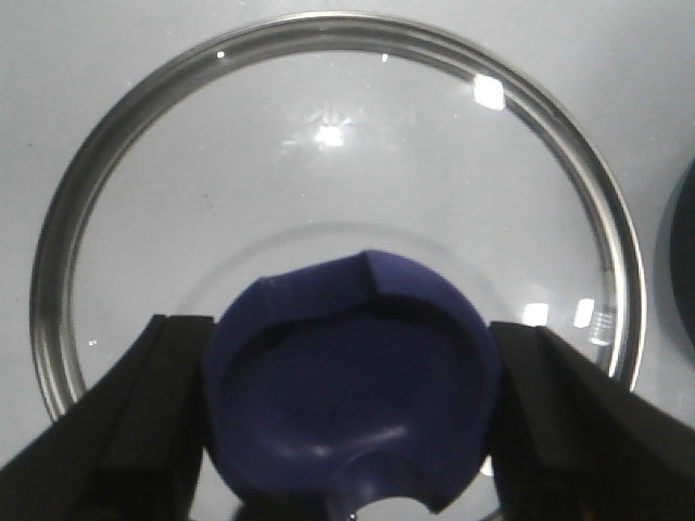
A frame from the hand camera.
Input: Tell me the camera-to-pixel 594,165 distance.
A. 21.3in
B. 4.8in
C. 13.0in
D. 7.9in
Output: D
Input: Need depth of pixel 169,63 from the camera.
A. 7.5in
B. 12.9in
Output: A
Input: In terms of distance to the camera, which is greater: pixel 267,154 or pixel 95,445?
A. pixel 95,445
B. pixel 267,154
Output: B
